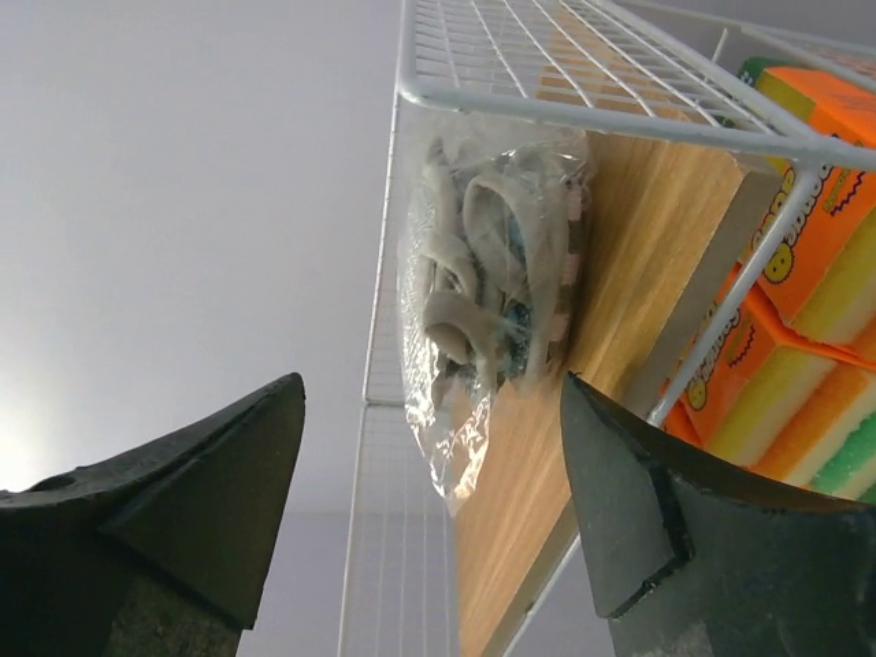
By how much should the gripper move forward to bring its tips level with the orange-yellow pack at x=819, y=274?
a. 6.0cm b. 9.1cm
a

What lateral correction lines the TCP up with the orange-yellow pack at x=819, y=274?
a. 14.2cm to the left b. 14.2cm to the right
b

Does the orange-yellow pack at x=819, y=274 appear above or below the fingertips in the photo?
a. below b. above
b

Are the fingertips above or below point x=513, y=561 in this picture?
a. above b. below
a

